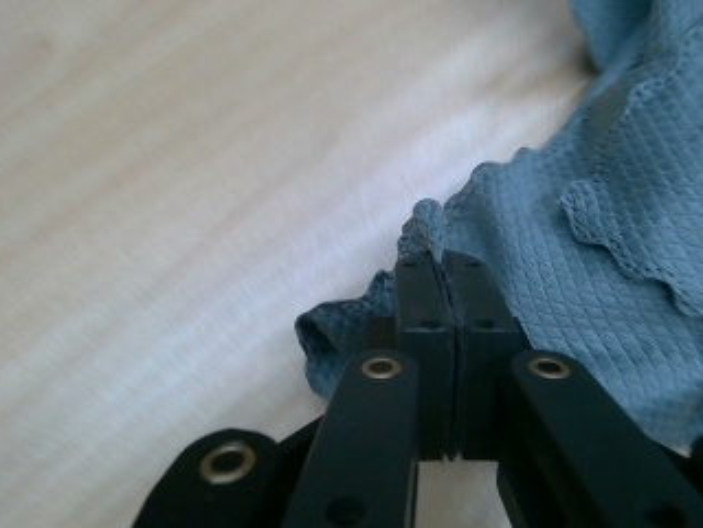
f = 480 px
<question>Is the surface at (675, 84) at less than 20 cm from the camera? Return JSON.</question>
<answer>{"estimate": true}</answer>
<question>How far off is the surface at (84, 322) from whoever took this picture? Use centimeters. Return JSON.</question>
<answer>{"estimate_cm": 13.0}</answer>
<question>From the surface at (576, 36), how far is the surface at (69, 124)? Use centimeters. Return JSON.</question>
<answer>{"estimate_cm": 16.3}</answer>
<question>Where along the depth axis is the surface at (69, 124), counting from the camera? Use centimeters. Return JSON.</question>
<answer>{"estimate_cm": 15.3}</answer>
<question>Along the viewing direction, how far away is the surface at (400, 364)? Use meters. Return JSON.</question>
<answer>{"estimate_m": 0.071}</answer>
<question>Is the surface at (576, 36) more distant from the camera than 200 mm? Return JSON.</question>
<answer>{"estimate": false}</answer>
